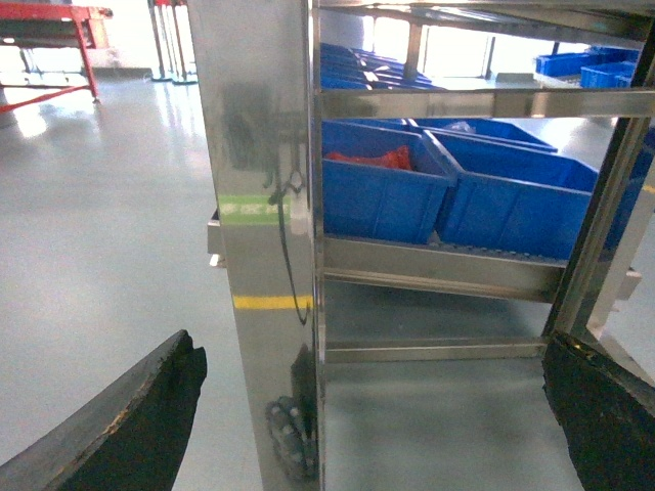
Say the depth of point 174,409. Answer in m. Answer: About 0.085 m
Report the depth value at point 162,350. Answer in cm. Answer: About 8.6 cm
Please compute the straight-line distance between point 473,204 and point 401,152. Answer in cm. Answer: About 29.1 cm
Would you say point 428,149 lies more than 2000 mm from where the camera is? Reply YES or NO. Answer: NO
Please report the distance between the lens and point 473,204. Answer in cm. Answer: About 88.6 cm
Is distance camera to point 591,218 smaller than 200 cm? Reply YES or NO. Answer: YES
